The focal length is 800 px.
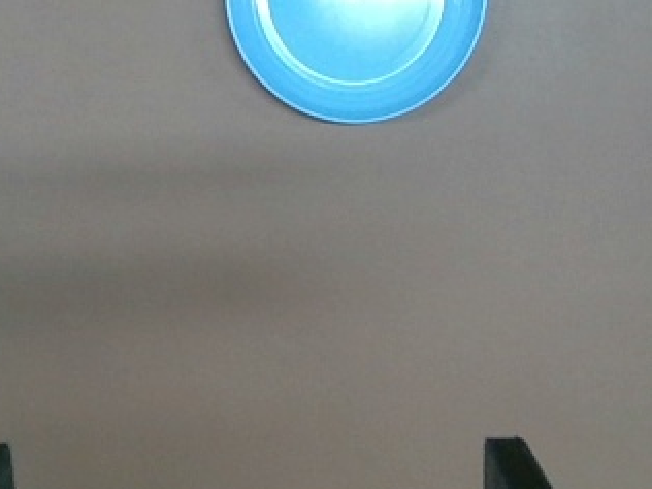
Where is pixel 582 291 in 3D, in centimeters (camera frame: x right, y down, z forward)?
(20.9, 3.8, 66.3)

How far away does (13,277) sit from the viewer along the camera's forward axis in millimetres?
666

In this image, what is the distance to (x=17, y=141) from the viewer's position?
639mm

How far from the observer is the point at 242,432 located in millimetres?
695

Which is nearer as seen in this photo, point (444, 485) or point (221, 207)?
point (221, 207)

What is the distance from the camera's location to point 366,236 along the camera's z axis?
654 millimetres

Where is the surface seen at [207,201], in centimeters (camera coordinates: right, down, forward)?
(-9.7, -3.6, 64.9)

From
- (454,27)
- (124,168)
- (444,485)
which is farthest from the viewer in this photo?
(444,485)

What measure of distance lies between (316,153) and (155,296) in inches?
7.05

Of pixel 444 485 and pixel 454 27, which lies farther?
pixel 444 485

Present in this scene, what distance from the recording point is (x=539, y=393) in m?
0.684

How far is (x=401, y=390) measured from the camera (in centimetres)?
68.4

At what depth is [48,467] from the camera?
0.704 meters

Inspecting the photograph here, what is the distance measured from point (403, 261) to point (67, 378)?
0.301 metres

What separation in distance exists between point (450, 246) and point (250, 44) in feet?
0.749

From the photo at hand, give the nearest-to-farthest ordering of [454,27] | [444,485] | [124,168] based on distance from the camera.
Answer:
[454,27] → [124,168] → [444,485]

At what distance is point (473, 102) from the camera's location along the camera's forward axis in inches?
24.75

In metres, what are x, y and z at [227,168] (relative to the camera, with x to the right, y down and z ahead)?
(-0.080, -0.062, 0.643)

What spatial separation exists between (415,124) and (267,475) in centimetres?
32.4

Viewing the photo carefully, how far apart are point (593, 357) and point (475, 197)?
0.168m

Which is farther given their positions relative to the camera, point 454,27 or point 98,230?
point 98,230

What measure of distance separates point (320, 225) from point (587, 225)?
8.45 inches

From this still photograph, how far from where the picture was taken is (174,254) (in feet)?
2.164
